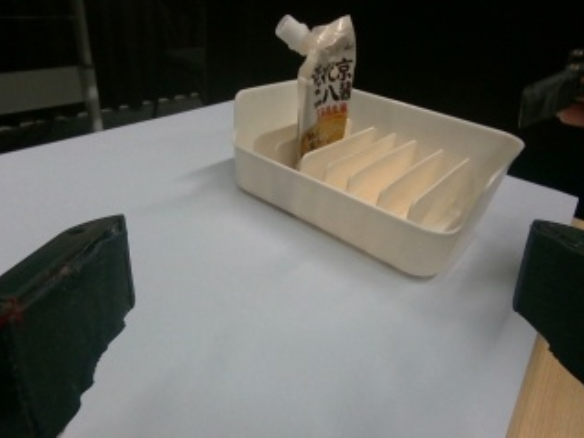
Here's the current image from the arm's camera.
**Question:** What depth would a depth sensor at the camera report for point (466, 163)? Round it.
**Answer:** Approximately 36 cm.

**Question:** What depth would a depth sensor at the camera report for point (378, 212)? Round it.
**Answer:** Approximately 29 cm.

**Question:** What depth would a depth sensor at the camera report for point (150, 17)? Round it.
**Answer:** Approximately 214 cm.

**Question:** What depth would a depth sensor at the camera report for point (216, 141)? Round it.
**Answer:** Approximately 50 cm.

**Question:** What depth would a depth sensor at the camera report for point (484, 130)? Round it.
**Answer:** Approximately 36 cm.

